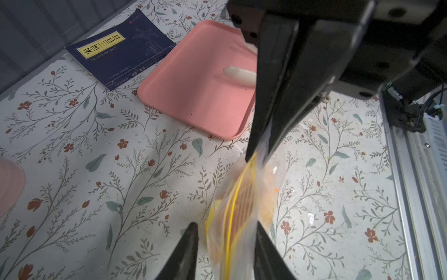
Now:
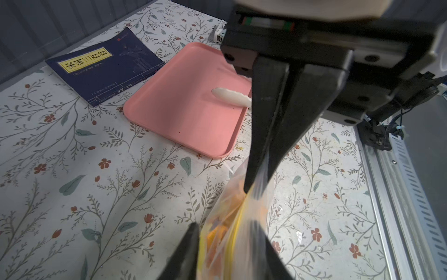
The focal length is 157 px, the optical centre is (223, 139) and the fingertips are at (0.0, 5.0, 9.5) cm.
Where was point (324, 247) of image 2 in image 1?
[337, 230]
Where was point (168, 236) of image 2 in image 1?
[182, 211]
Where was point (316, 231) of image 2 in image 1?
[329, 214]
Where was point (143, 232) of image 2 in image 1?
[159, 206]
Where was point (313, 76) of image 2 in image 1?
[324, 34]
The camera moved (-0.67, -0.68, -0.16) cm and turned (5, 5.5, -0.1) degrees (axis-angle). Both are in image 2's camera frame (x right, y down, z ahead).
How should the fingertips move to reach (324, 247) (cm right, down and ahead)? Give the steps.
Same point in image 1: (337, 230)
Lens distortion: small
Without the rotation = (337, 230) rotated by (-5, -5.5, 0.1) degrees = (321, 243)
Shift in y = 243 - 247 = -4 px, too small to triangulate
Depth by eye ≈ 23.8 cm
Right of the camera ≈ 15.4 cm
Down from the camera ≈ 15.3 cm
Offset = (right, down, depth) - fingertips = (15.4, 15.3, 23.8) - (0.0, 5.0, 9.5) = (15.4, 10.3, 14.3) cm
Would the fingertips close on that exact spot? no
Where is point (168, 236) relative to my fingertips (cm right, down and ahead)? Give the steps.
Same point in image 1: (182, 211)
Lens distortion: small
Without the rotation = (182, 211) rotated by (-5, -5.5, 0.1) degrees = (163, 231)
Shift in x = 163 - 168 = -5 px, too small to triangulate
Depth by eye ≈ 21.0 cm
Right of the camera ≈ -7.3 cm
Down from the camera ≈ 12.1 cm
Offset = (right, down, depth) - fingertips = (-7.3, 12.1, 21.0) - (0.0, 5.0, 9.5) = (-7.3, 7.1, 11.5) cm
Would the fingertips close on that exact spot? no
